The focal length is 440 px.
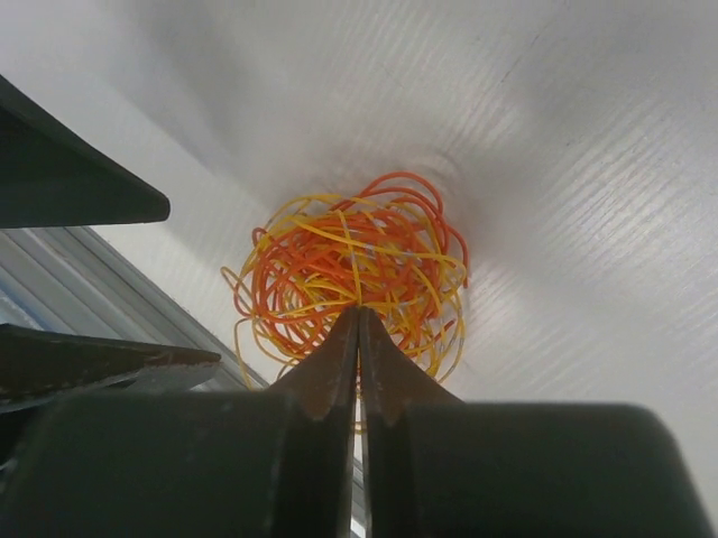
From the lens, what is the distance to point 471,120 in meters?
0.175

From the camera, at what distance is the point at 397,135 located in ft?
0.612

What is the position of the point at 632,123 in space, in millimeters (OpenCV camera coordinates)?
(100, -55, 158)

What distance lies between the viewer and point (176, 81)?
211mm

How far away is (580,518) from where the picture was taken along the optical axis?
0.028 meters

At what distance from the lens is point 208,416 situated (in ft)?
0.105

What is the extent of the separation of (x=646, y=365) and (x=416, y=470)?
0.646ft

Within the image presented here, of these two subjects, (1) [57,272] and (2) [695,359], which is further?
(1) [57,272]

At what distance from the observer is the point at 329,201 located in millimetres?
202

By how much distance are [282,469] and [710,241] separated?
0.191 metres

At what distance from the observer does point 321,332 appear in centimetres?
19.9

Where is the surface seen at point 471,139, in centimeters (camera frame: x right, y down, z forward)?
(4.5, -5.5, 17.7)

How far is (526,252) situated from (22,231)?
1.027 ft

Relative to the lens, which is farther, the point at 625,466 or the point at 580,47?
the point at 580,47

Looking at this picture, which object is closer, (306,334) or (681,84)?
(681,84)

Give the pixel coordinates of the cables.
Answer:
[348, 269]

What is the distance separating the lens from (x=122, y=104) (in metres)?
0.226

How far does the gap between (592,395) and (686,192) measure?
9.6 centimetres
